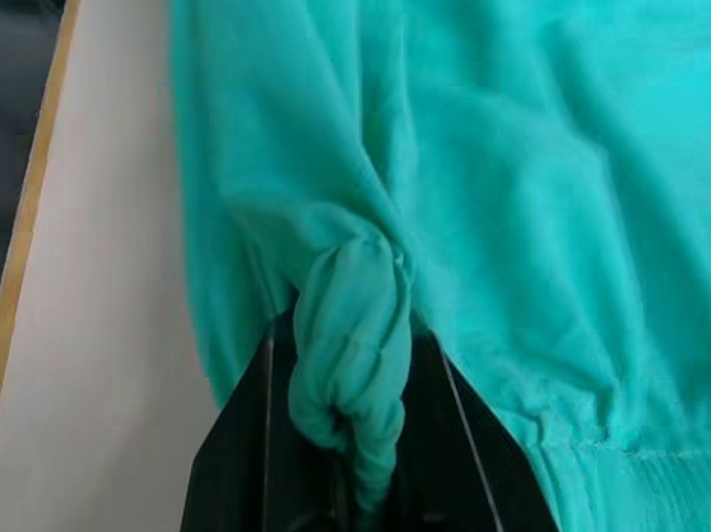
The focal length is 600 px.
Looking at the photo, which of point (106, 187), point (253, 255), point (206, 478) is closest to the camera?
point (206, 478)

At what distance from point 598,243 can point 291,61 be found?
74 mm

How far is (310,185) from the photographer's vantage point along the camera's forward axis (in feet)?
0.299

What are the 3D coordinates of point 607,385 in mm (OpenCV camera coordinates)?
(45, 21, 111)

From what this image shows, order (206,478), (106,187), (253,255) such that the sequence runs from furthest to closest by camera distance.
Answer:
(106,187), (253,255), (206,478)

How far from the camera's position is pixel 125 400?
122mm

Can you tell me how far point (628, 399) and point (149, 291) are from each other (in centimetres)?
10.1

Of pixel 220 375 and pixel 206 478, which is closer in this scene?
pixel 206 478

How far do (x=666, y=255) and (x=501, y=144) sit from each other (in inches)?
1.71

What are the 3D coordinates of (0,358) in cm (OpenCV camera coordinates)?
(-7.5, 2.0, 11.9)

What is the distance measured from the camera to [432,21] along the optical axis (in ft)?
0.509

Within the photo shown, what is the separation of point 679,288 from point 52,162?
15.2cm

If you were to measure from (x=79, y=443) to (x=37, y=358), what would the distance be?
0.071 feet

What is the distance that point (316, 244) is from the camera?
0.080m

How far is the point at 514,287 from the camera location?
0.383 ft

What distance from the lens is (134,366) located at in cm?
12.5

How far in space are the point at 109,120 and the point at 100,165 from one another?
0.055ft

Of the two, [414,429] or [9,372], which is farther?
[9,372]

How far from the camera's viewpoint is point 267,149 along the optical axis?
0.097 meters

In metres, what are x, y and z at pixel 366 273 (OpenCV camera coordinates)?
(0.001, 0.001, 0.069)

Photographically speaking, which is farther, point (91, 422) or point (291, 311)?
point (91, 422)

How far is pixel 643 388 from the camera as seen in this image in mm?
117

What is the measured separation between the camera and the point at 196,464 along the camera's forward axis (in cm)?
6.2
